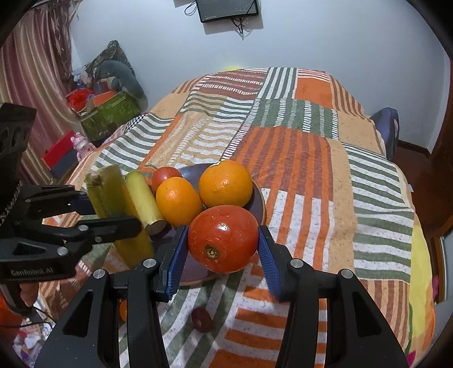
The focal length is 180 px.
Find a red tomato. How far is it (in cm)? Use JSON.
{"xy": [224, 239], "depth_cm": 9.4}
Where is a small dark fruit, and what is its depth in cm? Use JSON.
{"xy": [201, 319], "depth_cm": 12.5}
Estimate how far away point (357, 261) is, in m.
0.14
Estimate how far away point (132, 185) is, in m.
0.23
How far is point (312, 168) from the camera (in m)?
0.24
